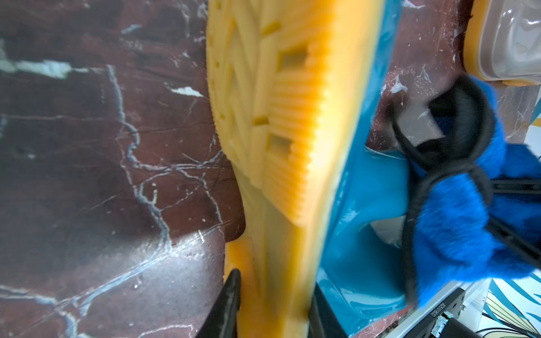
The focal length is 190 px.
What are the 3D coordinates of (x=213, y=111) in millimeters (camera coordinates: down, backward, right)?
(-29, -102, -30)

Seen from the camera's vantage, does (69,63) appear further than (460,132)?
No

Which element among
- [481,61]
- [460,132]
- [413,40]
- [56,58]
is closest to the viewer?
[56,58]

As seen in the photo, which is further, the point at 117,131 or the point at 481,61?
the point at 481,61

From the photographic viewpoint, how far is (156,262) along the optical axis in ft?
0.36

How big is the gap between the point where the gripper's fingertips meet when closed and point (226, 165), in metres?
0.06

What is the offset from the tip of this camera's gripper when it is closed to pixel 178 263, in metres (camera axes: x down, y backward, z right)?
(0.004, -0.020, -0.056)

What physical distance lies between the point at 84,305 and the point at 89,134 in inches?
3.28

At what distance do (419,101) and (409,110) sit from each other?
0.056ft

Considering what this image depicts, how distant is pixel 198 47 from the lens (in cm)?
9.7

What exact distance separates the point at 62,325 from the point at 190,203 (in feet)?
0.27

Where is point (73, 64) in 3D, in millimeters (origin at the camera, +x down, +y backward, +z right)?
(-40, -78, -81)

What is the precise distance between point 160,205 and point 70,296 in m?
0.06

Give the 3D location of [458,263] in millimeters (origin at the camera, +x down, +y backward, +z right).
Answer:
(65, -138, 138)

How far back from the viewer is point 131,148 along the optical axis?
93 mm

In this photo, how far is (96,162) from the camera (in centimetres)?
8.8

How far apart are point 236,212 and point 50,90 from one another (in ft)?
0.33

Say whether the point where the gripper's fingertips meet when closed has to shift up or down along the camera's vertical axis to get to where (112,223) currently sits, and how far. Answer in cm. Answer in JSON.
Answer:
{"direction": "up", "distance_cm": 2.4}

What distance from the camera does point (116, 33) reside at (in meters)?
0.08

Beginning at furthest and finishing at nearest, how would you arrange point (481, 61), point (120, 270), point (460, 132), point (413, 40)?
1. point (481, 61)
2. point (413, 40)
3. point (460, 132)
4. point (120, 270)

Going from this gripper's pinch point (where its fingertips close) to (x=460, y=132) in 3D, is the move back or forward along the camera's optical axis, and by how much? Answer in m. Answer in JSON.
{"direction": "forward", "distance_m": 0.037}

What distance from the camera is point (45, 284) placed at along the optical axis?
8.9cm

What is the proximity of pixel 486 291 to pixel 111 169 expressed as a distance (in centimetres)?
82.4

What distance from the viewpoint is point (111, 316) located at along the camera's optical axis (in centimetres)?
10.5

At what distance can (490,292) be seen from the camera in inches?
20.41

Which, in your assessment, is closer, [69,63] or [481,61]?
[69,63]

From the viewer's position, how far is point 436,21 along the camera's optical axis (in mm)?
180
